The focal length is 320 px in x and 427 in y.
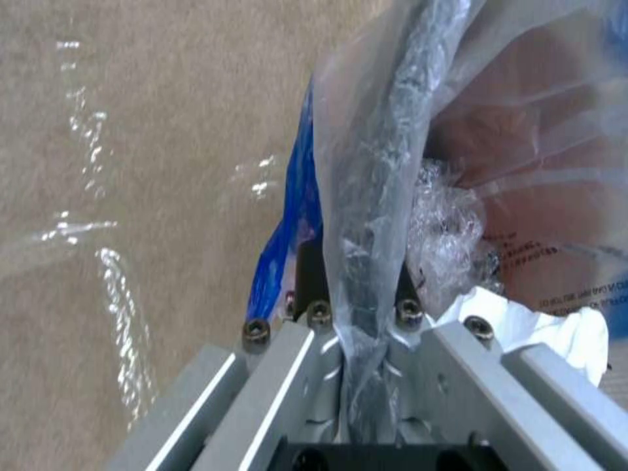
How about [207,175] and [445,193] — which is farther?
[207,175]

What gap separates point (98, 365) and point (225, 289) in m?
0.153

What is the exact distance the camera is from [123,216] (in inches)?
15.26

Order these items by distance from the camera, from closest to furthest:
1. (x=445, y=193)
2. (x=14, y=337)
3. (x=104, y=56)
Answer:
(x=445, y=193) → (x=14, y=337) → (x=104, y=56)

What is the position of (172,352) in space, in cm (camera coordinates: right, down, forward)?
(-17.1, 10.7, 38.6)

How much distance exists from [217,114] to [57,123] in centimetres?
18.6

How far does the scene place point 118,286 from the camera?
377mm

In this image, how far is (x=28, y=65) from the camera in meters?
0.379

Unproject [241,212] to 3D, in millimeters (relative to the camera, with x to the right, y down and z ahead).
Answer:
(-96, -23, 427)

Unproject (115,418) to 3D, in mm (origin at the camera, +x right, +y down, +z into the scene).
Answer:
(-225, 156, 359)

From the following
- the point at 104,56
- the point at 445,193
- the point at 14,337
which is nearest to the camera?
the point at 445,193

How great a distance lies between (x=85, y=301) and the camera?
0.366m

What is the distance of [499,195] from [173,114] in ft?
1.252

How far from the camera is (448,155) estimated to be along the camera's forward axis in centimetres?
24.9

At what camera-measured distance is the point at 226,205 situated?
42.2 centimetres

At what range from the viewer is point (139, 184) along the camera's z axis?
39.6 centimetres

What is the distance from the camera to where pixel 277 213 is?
0.443m

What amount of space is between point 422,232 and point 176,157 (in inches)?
12.51

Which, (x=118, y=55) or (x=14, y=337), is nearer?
(x=14, y=337)

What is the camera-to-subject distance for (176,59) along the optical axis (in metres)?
0.426

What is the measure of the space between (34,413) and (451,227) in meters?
0.445

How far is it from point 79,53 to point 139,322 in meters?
0.263

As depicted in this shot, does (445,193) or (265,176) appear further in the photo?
(265,176)
